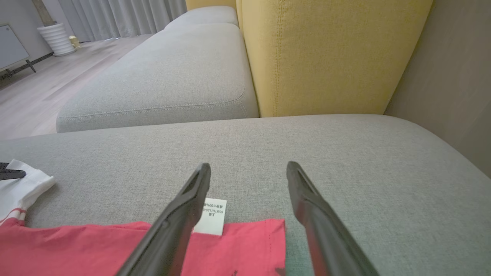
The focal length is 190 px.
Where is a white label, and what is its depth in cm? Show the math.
Pixel: (210, 216)
Edges: (207, 233), (212, 198)
Apparent size = √((212 - 207)² + (233 - 198)²) = 35 px
Actual size ≈ 3.1 cm
Distance from the camera = focal length × actual size / apparent size = 190 × 3.1 / 35 = 16.8 cm
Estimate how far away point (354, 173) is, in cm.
22.7
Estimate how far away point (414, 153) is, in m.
0.255
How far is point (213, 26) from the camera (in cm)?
108.2
